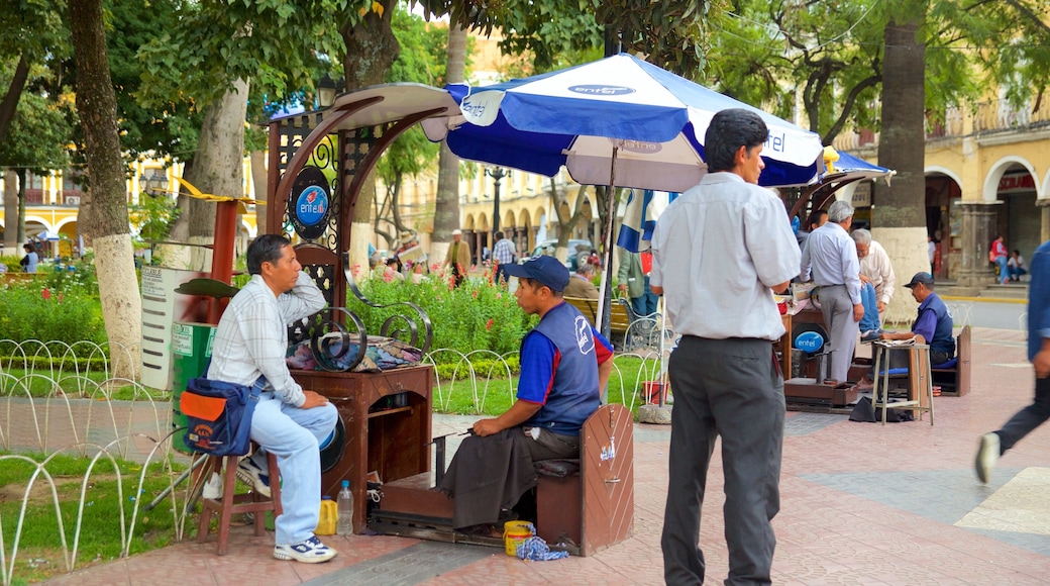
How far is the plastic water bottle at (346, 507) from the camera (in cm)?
557.4
